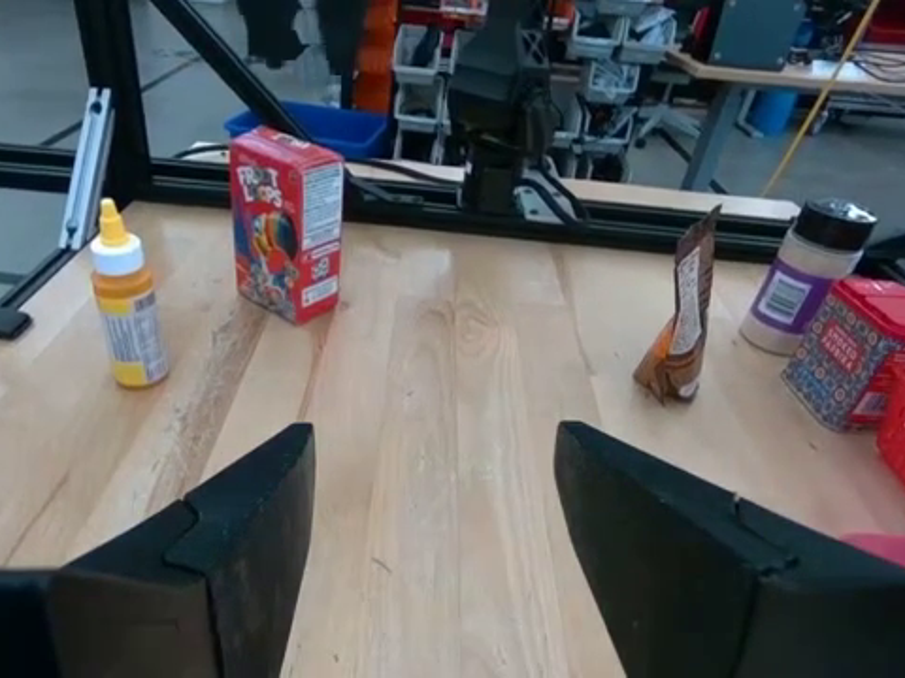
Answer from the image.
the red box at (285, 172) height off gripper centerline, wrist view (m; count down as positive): -0.021
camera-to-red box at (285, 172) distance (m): 0.396
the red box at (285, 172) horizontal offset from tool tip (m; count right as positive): -0.069
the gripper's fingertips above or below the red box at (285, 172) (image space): below
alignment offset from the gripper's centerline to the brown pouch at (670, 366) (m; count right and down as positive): [0.179, 0.095]
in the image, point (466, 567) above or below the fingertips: below
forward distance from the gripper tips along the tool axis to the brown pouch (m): 0.265
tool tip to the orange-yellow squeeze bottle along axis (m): 0.239
